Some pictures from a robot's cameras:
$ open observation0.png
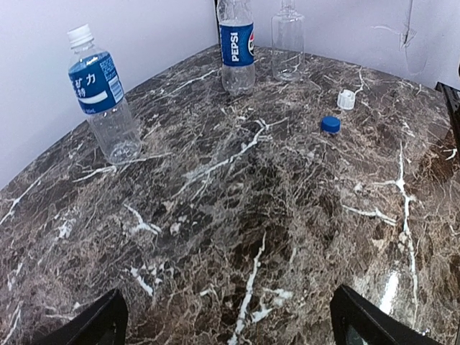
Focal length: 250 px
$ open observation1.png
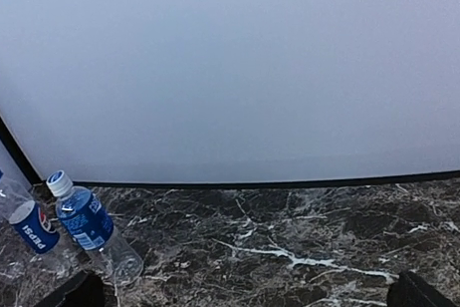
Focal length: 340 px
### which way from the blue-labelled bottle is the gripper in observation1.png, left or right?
Right

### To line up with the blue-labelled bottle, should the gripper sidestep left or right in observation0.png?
Left

